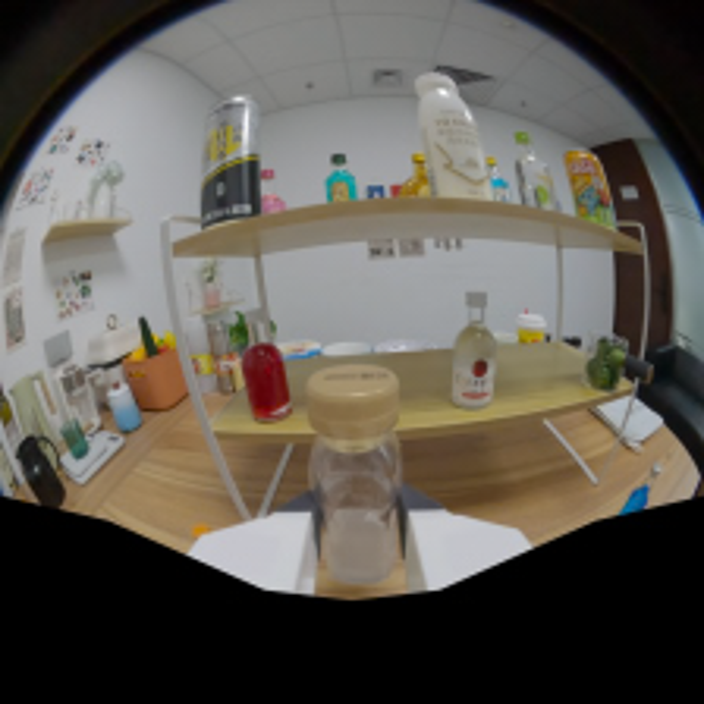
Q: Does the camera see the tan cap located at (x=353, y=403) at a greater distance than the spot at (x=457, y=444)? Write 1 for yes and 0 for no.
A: 0
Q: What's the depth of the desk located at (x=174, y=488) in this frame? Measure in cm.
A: approximately 33.4 centimeters
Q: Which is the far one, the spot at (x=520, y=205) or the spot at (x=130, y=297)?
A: the spot at (x=130, y=297)
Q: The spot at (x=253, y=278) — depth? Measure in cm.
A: approximately 203.8 centimeters
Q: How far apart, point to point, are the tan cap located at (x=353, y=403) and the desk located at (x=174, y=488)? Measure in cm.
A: approximately 43.1 centimeters
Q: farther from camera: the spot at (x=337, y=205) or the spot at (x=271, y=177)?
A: the spot at (x=271, y=177)
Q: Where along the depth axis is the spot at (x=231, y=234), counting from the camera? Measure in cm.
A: approximately 17.0 centimeters
